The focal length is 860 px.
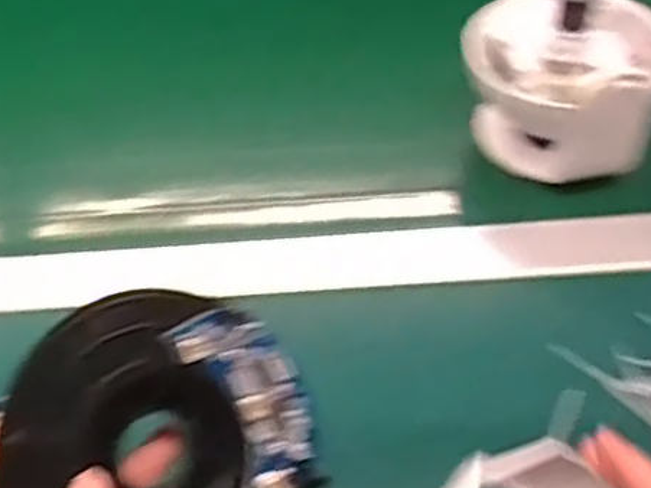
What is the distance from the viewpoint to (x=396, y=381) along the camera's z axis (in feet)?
1.68

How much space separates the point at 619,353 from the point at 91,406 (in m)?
0.31

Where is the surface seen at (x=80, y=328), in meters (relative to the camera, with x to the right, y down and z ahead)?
(-0.080, 0.027, 0.281)

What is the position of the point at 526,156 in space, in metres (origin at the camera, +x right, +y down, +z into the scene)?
(0.128, -0.058, 0.575)

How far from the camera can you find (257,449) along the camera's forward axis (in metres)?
0.29

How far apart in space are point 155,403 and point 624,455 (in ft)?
0.53

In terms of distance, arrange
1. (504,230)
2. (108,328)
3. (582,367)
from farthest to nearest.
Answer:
(504,230) > (582,367) > (108,328)

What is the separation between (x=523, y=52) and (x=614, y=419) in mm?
222

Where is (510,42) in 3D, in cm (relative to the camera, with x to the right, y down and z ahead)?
(11.6, -12.9, 55.4)

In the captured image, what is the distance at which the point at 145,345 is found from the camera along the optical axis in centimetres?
28.8

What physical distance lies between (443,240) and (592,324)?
12.0 centimetres

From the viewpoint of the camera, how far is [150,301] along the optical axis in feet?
0.96

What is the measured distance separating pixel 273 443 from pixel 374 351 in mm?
228

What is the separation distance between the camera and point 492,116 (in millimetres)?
574

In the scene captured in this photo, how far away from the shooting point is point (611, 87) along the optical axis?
494mm

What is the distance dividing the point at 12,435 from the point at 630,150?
40.7 cm

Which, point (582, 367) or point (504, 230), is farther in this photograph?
point (504, 230)

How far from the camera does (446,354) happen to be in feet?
1.65

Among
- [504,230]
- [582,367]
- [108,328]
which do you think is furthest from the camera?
[504,230]

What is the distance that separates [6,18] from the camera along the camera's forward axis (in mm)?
1028

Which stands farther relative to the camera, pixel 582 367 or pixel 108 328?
pixel 582 367

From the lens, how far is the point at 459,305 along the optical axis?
1.636ft
